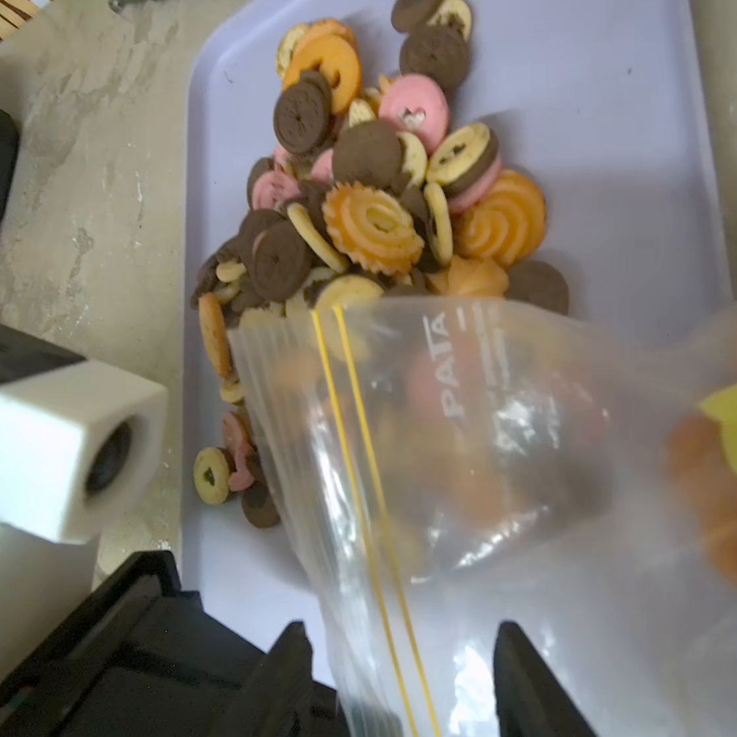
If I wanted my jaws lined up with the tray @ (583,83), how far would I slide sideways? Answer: Right: 72 mm.
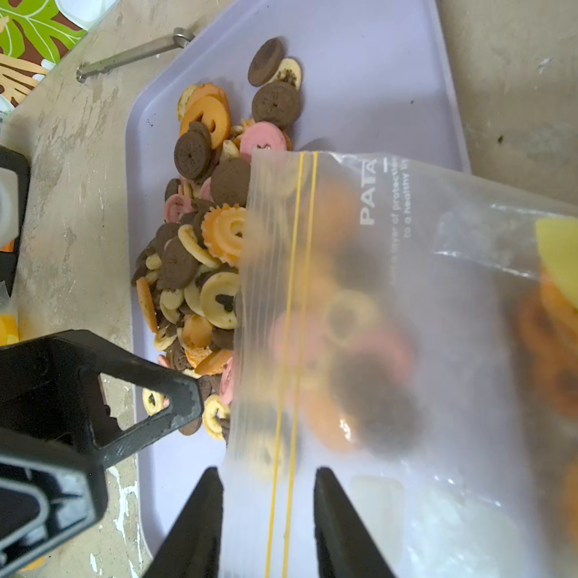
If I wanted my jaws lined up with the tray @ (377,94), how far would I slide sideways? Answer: Right: 60 mm.
